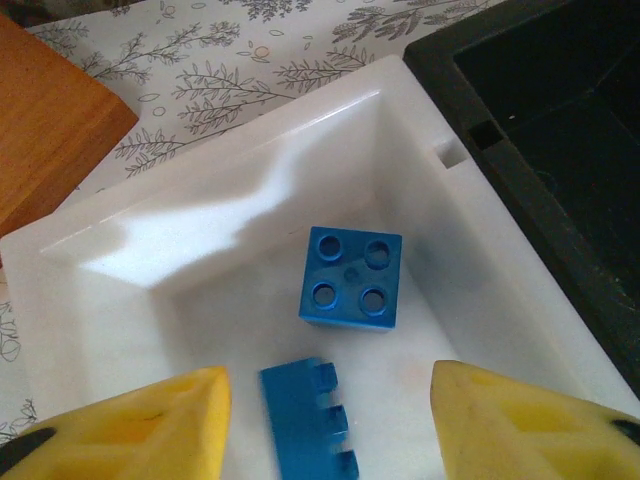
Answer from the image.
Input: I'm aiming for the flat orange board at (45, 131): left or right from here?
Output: left
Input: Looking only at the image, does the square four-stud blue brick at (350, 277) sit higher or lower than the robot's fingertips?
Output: higher
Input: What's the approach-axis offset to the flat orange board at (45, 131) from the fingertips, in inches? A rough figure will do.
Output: 5
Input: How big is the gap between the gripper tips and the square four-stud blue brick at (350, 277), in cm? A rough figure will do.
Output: 4
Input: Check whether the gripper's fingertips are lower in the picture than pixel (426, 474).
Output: no
